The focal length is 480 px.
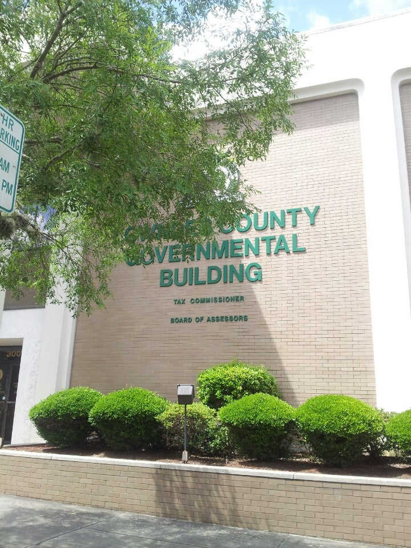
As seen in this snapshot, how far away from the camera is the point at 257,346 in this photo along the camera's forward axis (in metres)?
10.5

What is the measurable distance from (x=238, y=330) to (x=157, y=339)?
6.83 ft

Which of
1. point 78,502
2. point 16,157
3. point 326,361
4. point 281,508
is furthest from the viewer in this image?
point 326,361

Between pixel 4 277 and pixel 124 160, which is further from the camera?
pixel 4 277

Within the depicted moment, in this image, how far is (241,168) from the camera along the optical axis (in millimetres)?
11875

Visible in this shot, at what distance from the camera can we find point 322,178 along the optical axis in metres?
10.9

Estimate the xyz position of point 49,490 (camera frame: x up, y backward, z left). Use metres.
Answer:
(-3.66, -8.09, 2.63)

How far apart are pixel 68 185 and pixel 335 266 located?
6082 millimetres

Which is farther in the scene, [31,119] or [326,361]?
[326,361]

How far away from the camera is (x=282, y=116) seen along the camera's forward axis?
27.4 ft

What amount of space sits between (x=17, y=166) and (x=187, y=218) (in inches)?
185

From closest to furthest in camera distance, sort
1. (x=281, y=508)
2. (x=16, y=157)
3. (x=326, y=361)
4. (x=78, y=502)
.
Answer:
(x=16, y=157), (x=281, y=508), (x=78, y=502), (x=326, y=361)

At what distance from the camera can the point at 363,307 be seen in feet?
32.1

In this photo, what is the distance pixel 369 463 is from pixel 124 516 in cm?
383

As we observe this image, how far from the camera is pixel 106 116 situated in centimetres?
677

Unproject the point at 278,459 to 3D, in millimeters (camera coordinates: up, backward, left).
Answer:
(-2980, -7707, -1180)

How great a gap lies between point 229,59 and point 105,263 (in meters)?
5.13

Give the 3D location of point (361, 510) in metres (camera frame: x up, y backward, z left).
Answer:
(-3.04, -6.16, -2.01)

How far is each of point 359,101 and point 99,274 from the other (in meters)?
7.22

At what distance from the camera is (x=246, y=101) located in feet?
27.9

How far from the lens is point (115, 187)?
6.95 m

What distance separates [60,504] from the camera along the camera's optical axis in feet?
25.6

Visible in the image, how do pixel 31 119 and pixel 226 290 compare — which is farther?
pixel 226 290
